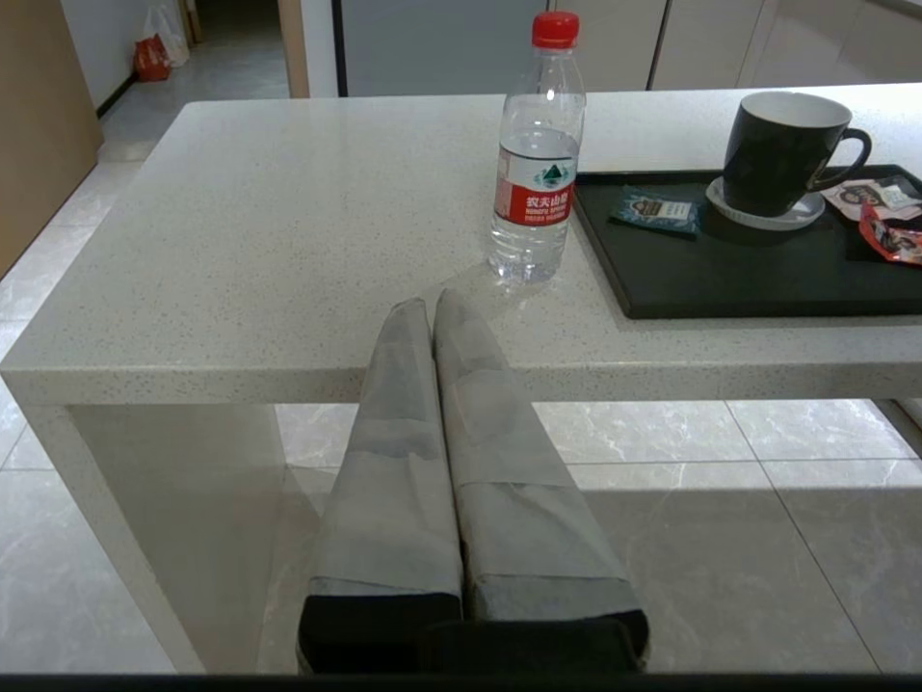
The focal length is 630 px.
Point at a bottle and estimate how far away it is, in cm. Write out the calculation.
Pixel: (545, 104)
Edges: (500, 142), (578, 151)
Apparent size = √((578 - 500)² + (151 - 142)²) = 79 px
True size ≈ 6.0 cm
Distance from the camera = focal length · true size / apparent size = 630 · 6.0 / 79 = 47.8 cm
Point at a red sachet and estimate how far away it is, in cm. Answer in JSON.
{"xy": [908, 247], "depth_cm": 56.5}
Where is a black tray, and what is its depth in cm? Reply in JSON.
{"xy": [742, 273], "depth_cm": 55.7}
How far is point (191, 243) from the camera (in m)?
0.619
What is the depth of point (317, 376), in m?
0.478
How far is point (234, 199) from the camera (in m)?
0.690
